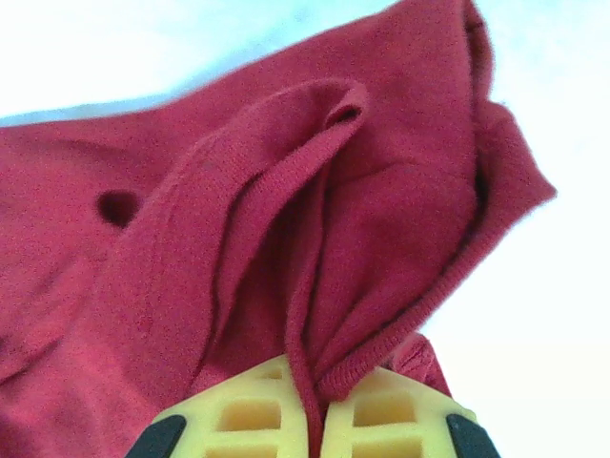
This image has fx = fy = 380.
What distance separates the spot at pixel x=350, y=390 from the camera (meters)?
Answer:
0.071
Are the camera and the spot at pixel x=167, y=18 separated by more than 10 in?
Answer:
Nope.
